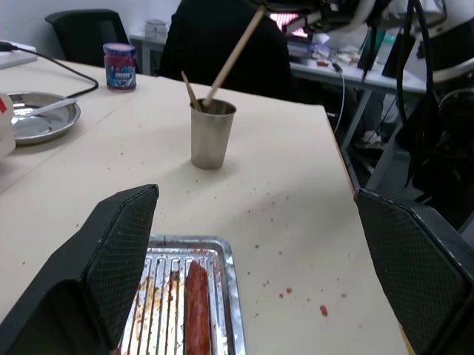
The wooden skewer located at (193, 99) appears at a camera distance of 38 centimetres.
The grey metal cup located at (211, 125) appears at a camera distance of 37 centimetres.
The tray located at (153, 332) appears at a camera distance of 22 centimetres.
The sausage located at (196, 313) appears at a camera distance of 22 centimetres.
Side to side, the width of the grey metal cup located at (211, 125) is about 5 centimetres.
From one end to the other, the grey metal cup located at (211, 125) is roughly 10 centimetres.
